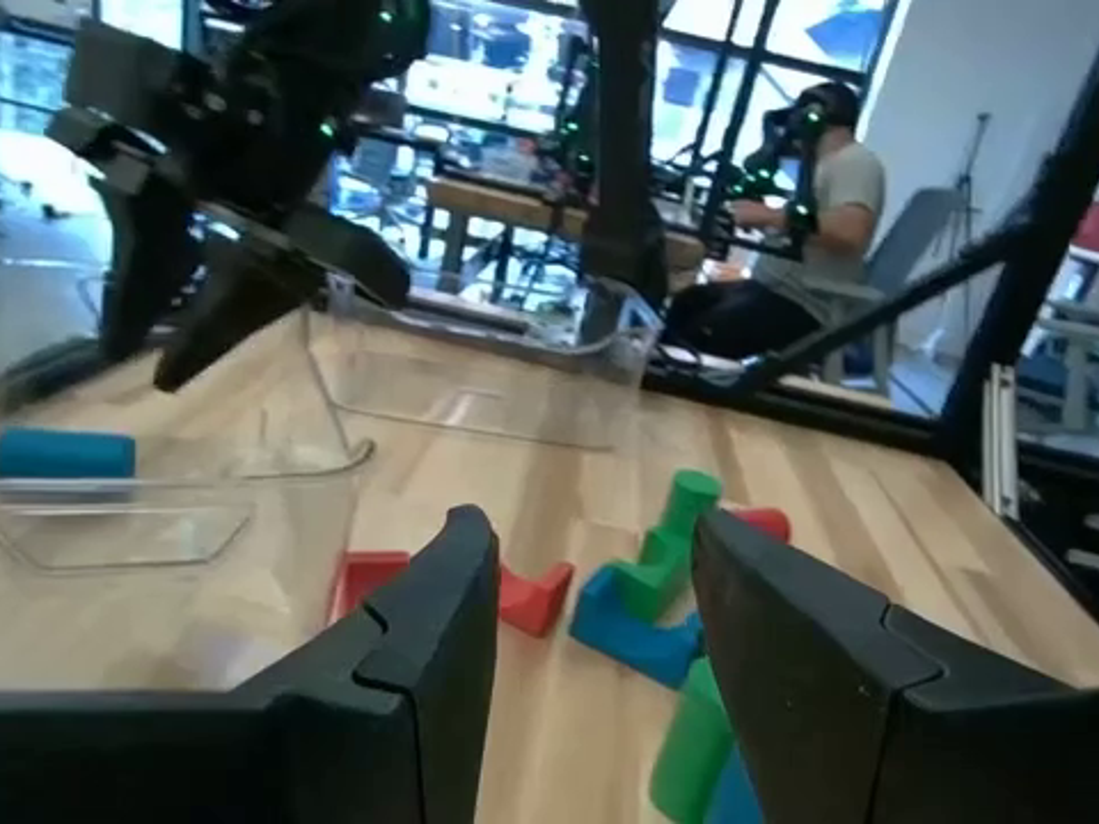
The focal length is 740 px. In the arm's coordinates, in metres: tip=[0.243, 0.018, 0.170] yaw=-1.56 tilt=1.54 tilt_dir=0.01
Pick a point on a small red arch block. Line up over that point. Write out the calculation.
Small red arch block: at (532, 598)
Going straight down, the gripper lands: below the image
Offset right in the image ≈ 0.017 m
Offset up in the image ≈ 0.182 m
Image right, in the arm's axes = (cos(yaw), sin(yaw)) = (cos(-1.56), sin(-1.56)) = (0.011, -1.000)
Image up, in the arm's axes = (-sin(yaw), cos(yaw)) = (1.000, 0.011)
Move = offset right × image right + offset up × image up = 0.017 × (0.011, -1.000) + 0.182 × (1.000, 0.011) = (0.182, -0.015) m
Target = tip + move = (0.243, 0.018) + (0.182, -0.015) = (0.425, 0.003) m
Distance to move = √(0.182² + (-0.015)²) = 0.183 m
Lined up before moving (within 0.02 m)? 0.183 ≥ 0.02, so no
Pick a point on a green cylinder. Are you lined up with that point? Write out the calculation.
Green cylinder: at (699, 735)
Going straight down, the gripper lands: below the image
Offset right in the image ≈ 0.073 m
Offset up in the image ≈ 0.101 m
Image right, in the arm's axes = (cos(yaw), sin(yaw)) = (cos(-1.56), sin(-1.56)) = (0.011, -1.000)
Image up, in the arm's axes = (-sin(yaw), cos(yaw)) = (1.000, 0.011)
Move = offset right × image right + offset up × image up = 0.073 × (0.011, -1.000) + 0.101 × (1.000, 0.011) = (0.102, -0.072) m
Target = tip + move = (0.243, 0.018) + (0.102, -0.072) = (0.345, -0.054) m
Distance to move = √(0.102² + (-0.072)²) = 0.125 m
Lined up (within 0.02 m)? 0.125 ≥ 0.02, so no
